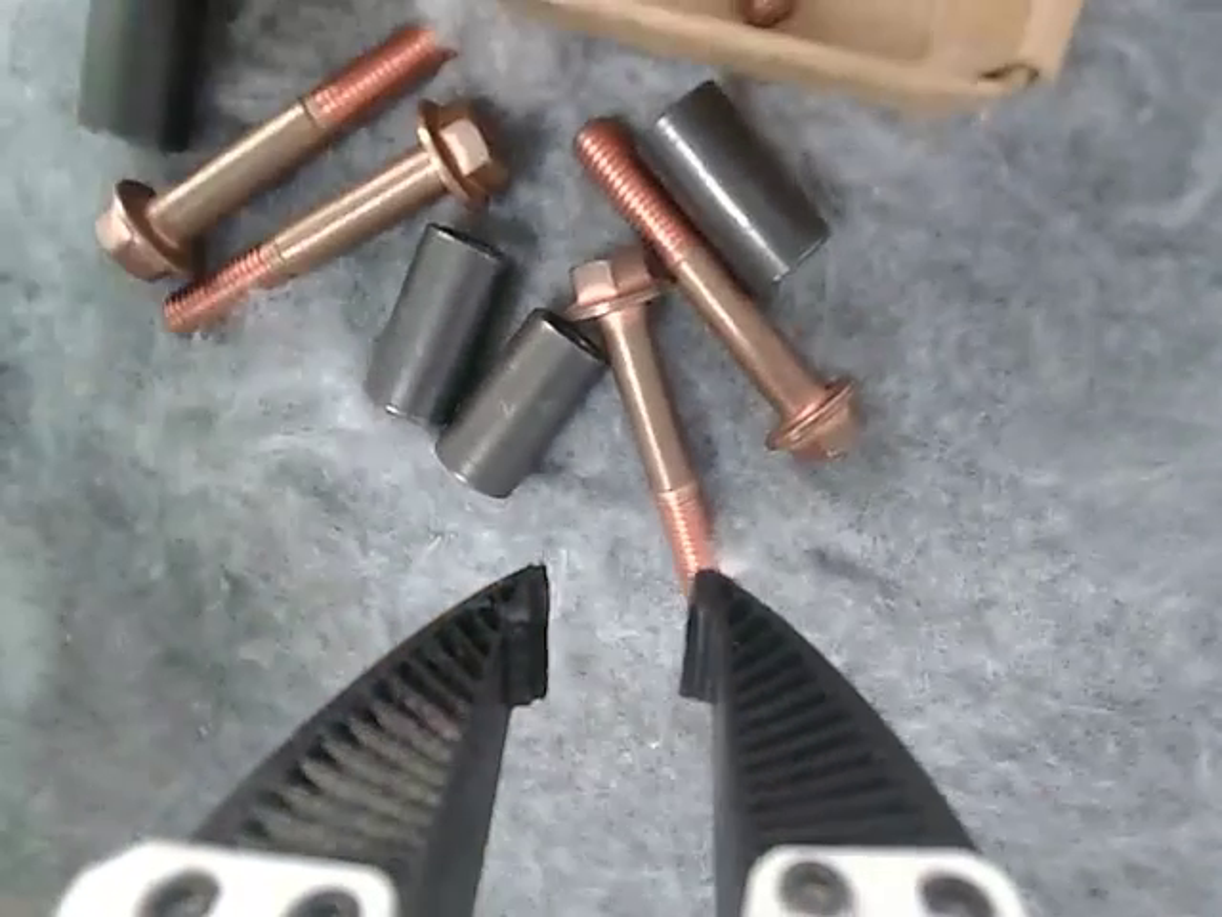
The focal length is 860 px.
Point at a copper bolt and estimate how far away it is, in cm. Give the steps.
Pixel: (146, 228)
Opposite edges: (117, 261), (371, 49)
Apparent size = √((371 − 117)² + (261 − 49)²) = 331 px
Physical size ≈ 6.3 cm
Distance from the camera = focal length × physical size ÷ apparent size = 860 × 6.3 ÷ 331 = 16.4 cm
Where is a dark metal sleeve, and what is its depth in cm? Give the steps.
Pixel: (739, 195)
Opposite edges: (668, 107), (796, 265)
Apparent size = √((796 − 668)² + (265 − 107)²) = 203 px
Physical size ≈ 3.5 cm
Distance from the camera = focal length × physical size ÷ apparent size = 860 × 3.5 ÷ 203 = 14.8 cm
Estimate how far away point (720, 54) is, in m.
0.141
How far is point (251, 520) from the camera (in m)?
0.185
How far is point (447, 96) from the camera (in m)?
0.164
